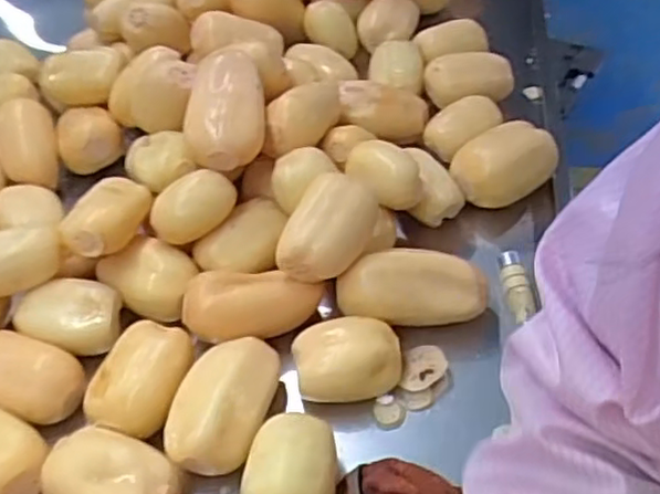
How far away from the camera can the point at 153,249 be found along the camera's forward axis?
30.03 inches

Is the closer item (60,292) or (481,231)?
(60,292)

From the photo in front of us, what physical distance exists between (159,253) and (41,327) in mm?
133

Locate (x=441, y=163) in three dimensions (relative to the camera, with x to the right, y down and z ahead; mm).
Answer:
(129, -97, 861)

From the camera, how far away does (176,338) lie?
0.693 meters

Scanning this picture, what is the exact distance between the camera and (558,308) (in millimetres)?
423

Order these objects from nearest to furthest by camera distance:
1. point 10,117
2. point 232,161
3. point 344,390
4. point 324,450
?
point 324,450 < point 344,390 < point 232,161 < point 10,117

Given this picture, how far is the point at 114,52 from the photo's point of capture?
92.2 centimetres

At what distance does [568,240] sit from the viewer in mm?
424

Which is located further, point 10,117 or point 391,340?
point 10,117

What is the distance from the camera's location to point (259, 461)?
0.581 meters

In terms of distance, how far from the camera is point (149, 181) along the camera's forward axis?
800mm

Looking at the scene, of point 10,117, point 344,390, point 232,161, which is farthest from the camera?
point 10,117

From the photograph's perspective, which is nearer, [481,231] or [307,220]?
[307,220]

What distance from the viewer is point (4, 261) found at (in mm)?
714

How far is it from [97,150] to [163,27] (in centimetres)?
19.6

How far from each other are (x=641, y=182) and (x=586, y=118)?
6.033 ft

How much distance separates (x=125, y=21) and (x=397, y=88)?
1.194ft

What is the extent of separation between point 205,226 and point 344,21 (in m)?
0.430

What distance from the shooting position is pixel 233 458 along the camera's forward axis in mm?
619

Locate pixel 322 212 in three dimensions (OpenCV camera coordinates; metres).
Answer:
(-0.007, -0.033, 0.707)

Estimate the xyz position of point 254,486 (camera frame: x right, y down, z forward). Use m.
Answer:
(-0.058, 0.186, 0.575)

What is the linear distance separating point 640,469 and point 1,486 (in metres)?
0.498
